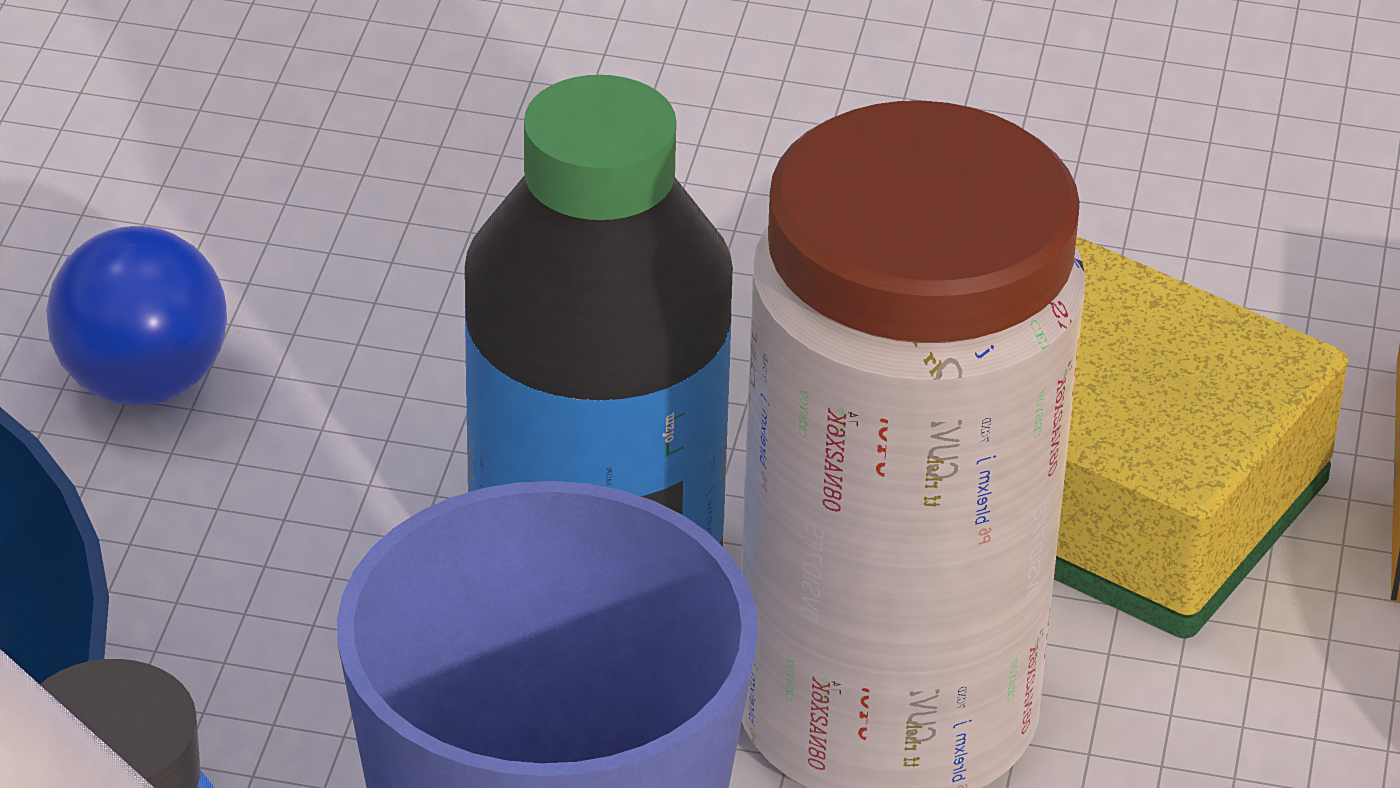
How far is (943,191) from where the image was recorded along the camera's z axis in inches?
31.53

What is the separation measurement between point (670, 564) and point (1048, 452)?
0.081m

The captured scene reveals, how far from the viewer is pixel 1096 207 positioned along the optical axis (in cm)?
102.3

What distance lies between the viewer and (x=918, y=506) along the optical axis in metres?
0.812

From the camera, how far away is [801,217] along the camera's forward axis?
79.4 cm

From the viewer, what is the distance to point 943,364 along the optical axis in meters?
0.791

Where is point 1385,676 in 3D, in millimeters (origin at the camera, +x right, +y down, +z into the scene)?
(145, 60, 906)

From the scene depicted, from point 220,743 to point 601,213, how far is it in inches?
5.52

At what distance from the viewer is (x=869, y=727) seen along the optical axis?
852 millimetres

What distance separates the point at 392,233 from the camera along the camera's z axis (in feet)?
3.313

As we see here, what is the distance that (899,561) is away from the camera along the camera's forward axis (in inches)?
32.35

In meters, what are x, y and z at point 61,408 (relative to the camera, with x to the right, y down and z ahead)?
(-0.143, 0.003, 0.961)

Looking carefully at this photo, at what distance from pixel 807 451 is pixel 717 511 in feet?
0.297

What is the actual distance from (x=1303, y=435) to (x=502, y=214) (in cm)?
18.5

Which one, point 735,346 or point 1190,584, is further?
point 735,346

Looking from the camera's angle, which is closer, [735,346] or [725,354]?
[725,354]

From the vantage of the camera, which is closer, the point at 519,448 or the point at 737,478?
the point at 519,448

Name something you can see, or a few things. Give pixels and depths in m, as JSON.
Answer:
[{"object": "bottle", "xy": [600, 311], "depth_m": 0.847}, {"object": "ball", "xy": [136, 315], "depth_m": 0.935}]
